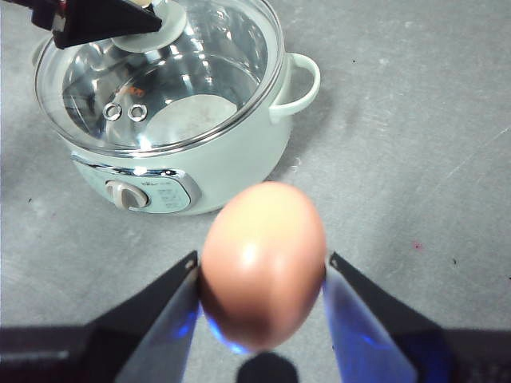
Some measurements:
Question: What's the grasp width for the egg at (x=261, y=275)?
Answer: 0.040 metres

